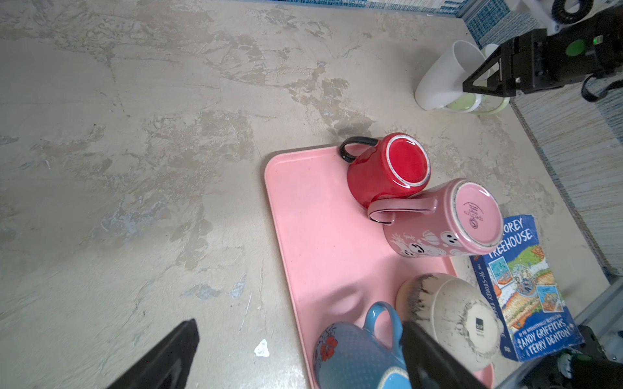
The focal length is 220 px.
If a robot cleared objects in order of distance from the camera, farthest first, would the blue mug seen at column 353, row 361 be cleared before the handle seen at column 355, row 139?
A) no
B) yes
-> A)
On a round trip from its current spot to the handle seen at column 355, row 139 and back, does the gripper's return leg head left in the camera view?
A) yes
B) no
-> A)
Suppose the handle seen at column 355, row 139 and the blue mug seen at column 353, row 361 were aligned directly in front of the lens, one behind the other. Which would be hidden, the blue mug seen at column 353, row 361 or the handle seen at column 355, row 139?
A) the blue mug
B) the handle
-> B)
